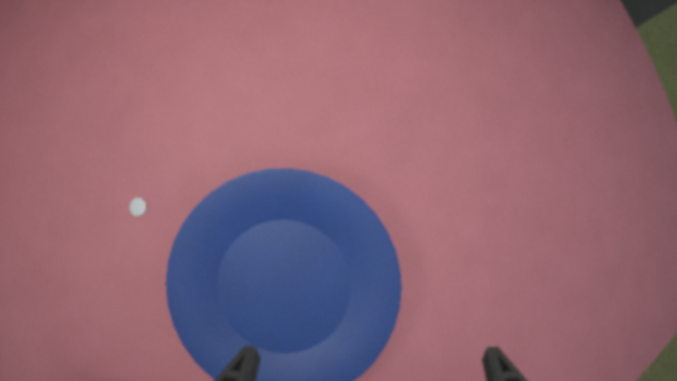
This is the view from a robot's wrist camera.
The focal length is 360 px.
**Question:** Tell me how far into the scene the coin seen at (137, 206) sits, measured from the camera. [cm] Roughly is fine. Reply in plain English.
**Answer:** That's 34 cm.

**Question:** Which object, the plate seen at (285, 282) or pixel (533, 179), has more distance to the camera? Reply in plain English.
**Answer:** It would be pixel (533, 179).

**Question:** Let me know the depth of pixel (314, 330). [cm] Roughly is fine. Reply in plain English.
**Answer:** Pixel (314, 330) sits about 35 cm away.

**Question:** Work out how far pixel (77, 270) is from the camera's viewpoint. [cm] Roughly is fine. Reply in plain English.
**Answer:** Estimated at 32 cm.

